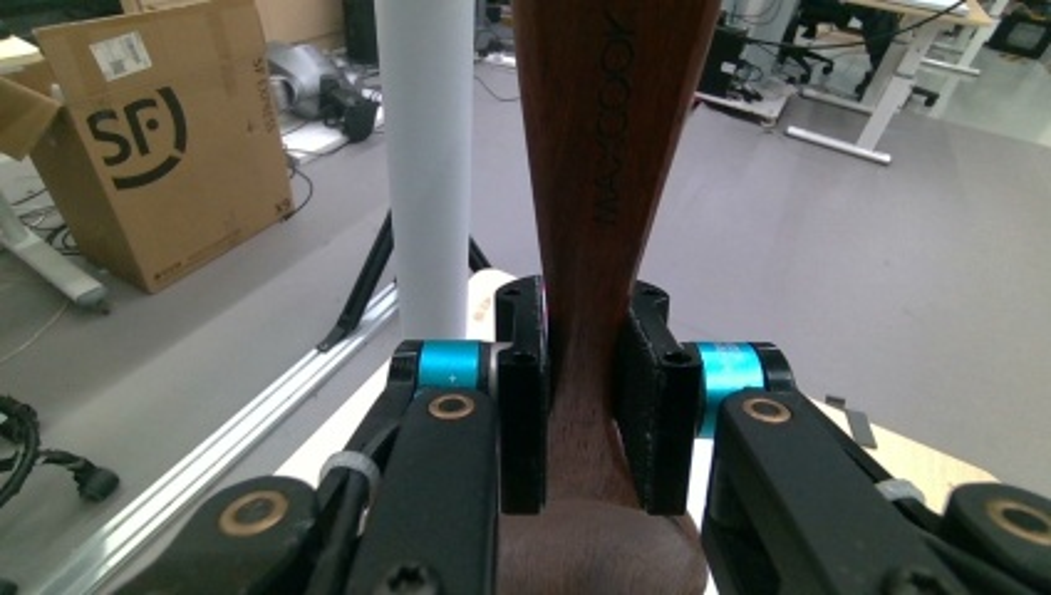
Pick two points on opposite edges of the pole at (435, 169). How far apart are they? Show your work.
True size ≈ 1.8 cm
Endpoints: (390, 169), (469, 169)
Apparent size = 469 - 390 = 79 px
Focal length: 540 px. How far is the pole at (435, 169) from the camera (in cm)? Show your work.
Depth = focal length × true size / apparent size = 540 × 1.8 / 79 = 12.3 cm
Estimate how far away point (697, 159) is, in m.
2.35
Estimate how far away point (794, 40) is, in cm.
339.3
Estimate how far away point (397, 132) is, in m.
0.12
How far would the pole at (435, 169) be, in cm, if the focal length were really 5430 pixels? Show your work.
Depth = focal length × true size / apparent size = 5430 × 1.8 / 79 = 123.7 cm
